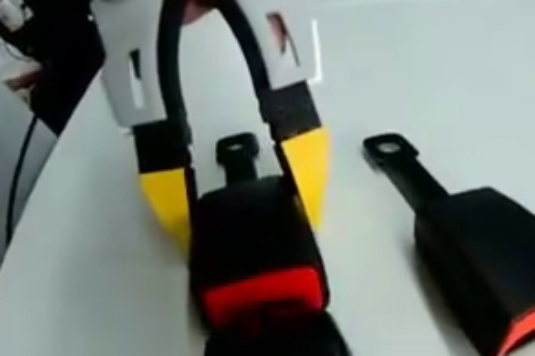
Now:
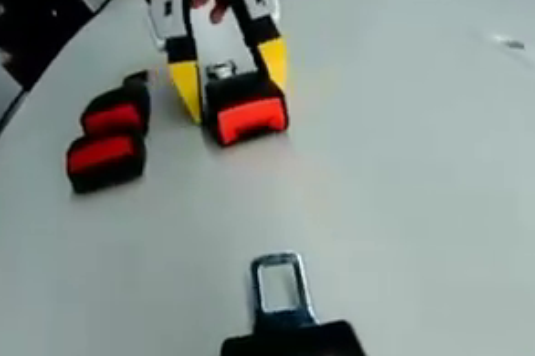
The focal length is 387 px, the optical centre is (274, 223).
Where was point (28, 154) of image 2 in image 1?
[75, 288]
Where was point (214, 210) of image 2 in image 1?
out of view
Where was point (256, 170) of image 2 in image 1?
out of view
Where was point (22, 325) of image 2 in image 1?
out of view
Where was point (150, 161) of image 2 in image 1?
out of view
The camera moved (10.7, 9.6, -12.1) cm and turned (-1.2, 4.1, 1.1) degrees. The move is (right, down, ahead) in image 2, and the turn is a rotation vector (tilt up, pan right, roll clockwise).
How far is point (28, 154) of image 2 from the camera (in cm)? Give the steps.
Same point in image 1: (75, 288)
Lens distortion: too large to triangulate
Depth ≈ 29.8 cm
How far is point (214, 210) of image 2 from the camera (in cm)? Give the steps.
Same point in image 1: out of view, so can't triangulate
Depth ≈ 21.1 cm
